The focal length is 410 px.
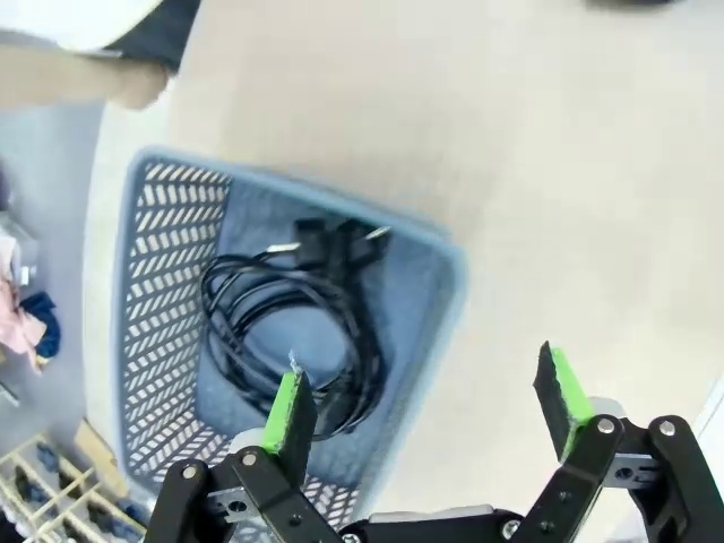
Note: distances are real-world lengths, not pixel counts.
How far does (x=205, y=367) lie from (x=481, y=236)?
0.989ft

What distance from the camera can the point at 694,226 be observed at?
0.261m

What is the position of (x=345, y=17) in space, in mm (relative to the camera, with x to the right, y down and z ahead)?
(-14, -215, 292)

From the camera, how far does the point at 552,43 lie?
0.258m

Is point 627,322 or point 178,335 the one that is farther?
point 178,335

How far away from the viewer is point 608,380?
310mm

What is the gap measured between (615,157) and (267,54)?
0.302 meters

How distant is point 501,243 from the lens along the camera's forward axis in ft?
1.012

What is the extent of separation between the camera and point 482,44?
27.3 cm

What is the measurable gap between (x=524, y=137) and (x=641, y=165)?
0.333 ft

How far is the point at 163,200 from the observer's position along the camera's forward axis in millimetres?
273

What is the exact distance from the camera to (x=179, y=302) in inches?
13.29

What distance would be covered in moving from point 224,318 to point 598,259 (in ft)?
1.072

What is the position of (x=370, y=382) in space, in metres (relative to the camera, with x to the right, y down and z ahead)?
(0.006, 0.086, 0.331)

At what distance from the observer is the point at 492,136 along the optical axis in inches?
11.42

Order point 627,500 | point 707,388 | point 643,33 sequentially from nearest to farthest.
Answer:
point 643,33 → point 707,388 → point 627,500

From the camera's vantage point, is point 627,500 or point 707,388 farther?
point 627,500

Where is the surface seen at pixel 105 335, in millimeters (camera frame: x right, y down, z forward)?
(-1279, 285, 1751)

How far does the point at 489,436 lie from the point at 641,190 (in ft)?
0.829

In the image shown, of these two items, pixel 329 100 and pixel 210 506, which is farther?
pixel 329 100

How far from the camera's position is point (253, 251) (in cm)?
35.7

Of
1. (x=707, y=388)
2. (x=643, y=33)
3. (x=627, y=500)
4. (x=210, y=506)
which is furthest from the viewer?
(x=627, y=500)

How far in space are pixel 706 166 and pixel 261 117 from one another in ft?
1.267
